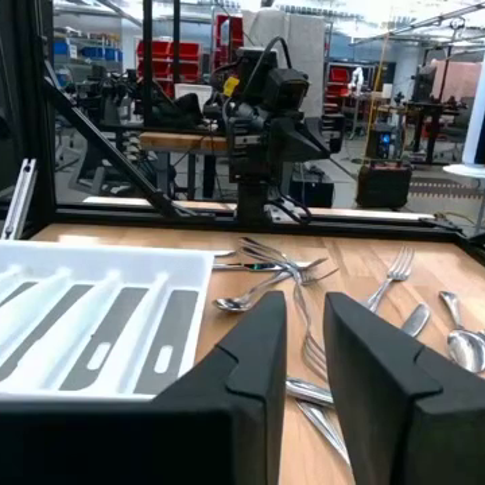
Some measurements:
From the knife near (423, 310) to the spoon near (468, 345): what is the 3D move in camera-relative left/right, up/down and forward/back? 17mm to the right, 24mm down, 72mm back
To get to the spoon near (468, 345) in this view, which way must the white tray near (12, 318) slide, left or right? Right
